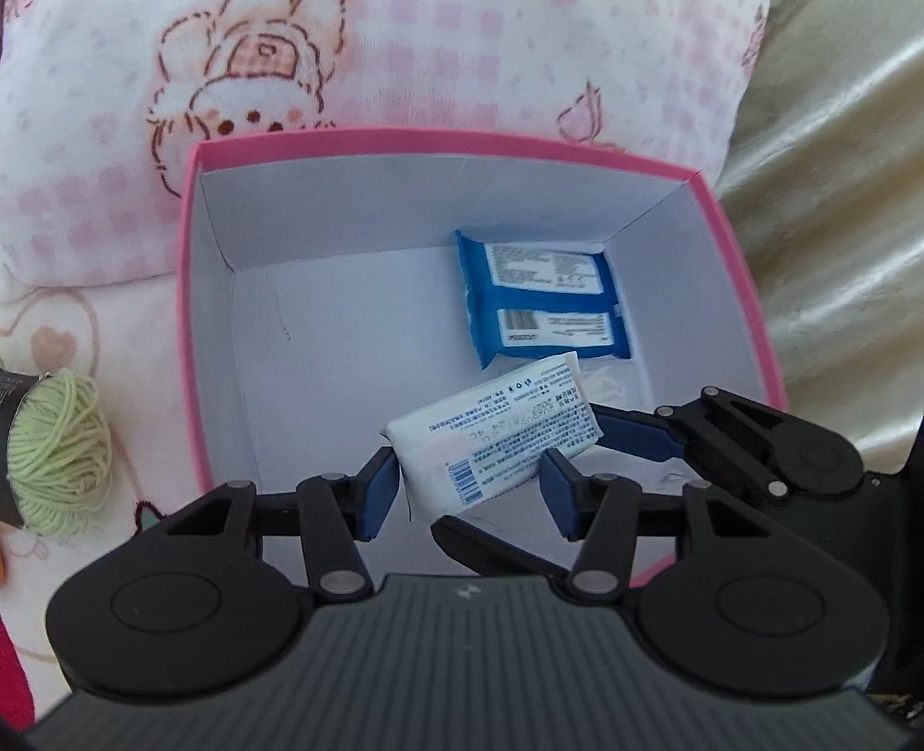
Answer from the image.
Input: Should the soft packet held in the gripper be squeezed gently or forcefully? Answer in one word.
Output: Gently
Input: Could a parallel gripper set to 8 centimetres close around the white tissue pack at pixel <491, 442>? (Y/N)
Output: Y
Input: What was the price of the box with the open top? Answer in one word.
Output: Unknown
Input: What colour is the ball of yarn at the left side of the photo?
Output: Light green
